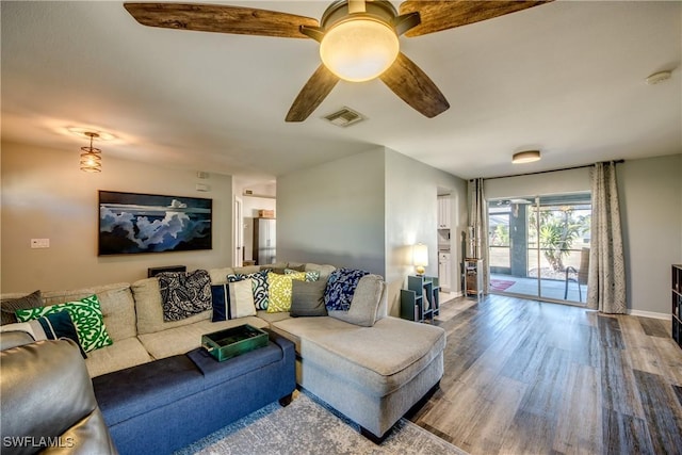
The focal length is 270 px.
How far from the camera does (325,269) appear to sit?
10.6ft

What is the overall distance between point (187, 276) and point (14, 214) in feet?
8.98

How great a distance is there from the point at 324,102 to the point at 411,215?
2.31 metres

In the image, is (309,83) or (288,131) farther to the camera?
(288,131)

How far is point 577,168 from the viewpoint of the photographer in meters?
4.80

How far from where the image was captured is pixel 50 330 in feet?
5.70

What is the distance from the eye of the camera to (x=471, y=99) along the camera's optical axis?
2.32 m

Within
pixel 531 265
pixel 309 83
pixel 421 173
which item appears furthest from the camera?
pixel 531 265

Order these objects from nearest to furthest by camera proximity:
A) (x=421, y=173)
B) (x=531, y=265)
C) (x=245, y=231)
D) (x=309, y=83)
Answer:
1. (x=309, y=83)
2. (x=421, y=173)
3. (x=531, y=265)
4. (x=245, y=231)

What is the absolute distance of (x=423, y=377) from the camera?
2.10 metres

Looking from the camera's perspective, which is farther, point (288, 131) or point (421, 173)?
point (421, 173)

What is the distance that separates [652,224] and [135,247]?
8054 mm

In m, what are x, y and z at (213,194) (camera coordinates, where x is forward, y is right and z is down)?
(5.16, -2.41, -0.63)

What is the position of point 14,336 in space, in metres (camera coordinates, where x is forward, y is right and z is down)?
(0.85, -1.02, 0.34)

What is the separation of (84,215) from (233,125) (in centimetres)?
288

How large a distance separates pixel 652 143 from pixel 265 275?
5141 mm

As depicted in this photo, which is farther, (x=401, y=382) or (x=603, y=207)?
(x=603, y=207)

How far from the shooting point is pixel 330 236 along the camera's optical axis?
167 inches

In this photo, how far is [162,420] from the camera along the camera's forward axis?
1518 millimetres

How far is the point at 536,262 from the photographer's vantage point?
17.5 feet

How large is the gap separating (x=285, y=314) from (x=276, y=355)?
78 centimetres

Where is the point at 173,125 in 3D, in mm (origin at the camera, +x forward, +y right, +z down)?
(2844, -1755, -1070)

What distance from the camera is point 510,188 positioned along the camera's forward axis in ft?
18.0
